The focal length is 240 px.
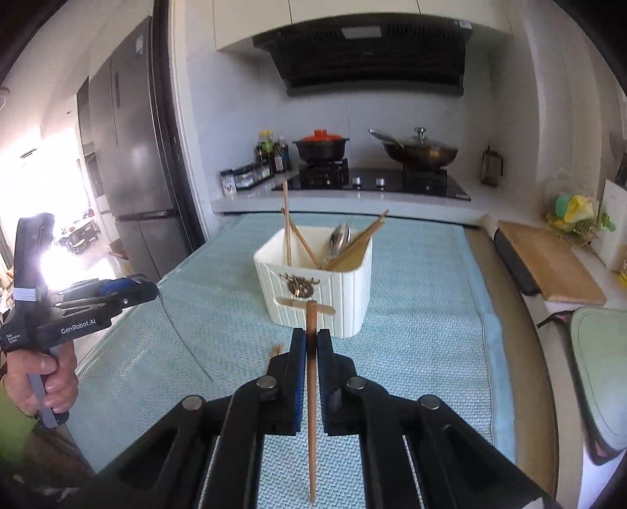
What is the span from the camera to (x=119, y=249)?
1529mm

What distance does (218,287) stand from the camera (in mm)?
511

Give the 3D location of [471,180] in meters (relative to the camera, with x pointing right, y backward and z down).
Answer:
(0.780, -0.909, -0.435)

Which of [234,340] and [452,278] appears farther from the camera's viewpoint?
[452,278]

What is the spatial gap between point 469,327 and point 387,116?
43.00 inches

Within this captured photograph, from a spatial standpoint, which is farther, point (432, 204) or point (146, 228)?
point (146, 228)

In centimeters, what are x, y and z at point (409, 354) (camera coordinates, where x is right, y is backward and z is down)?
(14.7, -31.9, 12.4)

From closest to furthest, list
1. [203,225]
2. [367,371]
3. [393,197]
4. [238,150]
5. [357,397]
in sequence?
[357,397] < [367,371] < [393,197] < [203,225] < [238,150]

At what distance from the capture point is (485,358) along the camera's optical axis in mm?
279

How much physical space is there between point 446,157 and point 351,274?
2.478ft

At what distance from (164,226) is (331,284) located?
1.074 m

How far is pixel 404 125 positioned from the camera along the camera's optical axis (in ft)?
3.208

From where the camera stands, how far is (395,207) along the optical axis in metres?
0.687

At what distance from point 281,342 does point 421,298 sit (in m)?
0.263

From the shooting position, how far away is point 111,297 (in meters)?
0.154

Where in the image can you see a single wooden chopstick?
[312,392]

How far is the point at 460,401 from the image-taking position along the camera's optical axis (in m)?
0.235

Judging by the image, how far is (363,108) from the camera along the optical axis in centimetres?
99.5
